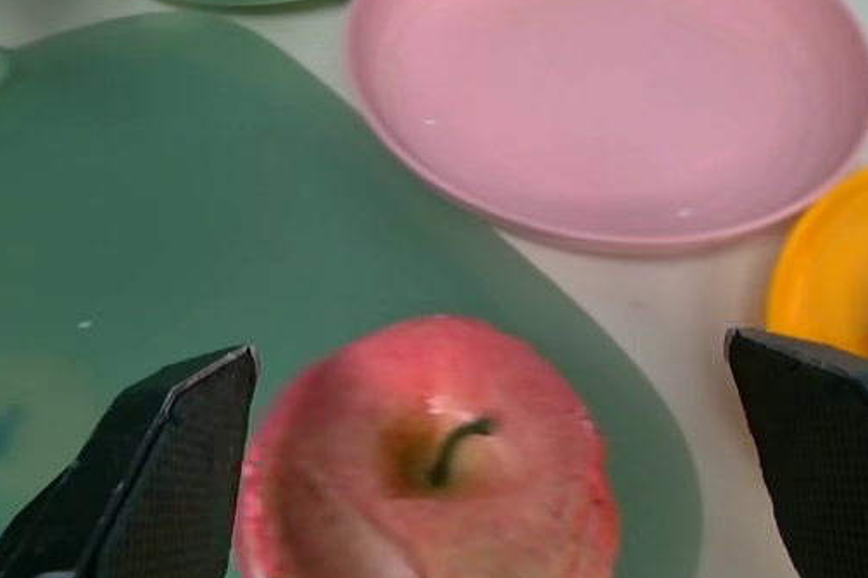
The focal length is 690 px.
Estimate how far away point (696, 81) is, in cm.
26.9
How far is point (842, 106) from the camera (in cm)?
24.5
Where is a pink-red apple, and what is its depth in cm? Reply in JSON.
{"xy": [428, 525], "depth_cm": 11.5}
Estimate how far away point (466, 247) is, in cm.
22.8
